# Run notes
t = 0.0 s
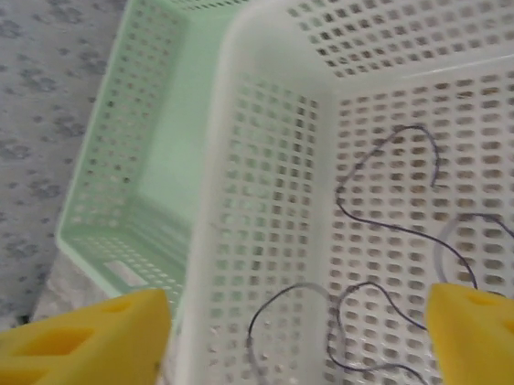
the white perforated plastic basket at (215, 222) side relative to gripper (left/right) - left
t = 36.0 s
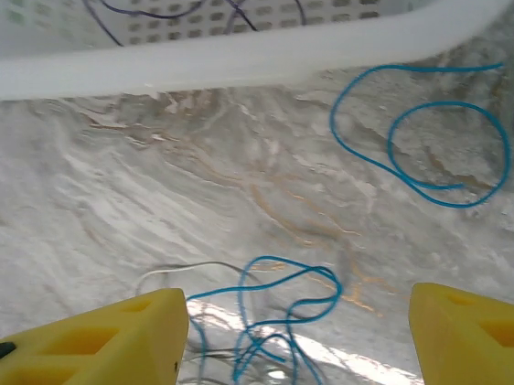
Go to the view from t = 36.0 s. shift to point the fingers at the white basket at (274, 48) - 0.7 centimetres to the left / 5.8 centimetres up
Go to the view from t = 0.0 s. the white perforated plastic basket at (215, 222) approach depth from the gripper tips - 13.0 centimetres
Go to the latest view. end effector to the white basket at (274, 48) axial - 4.4 centimetres
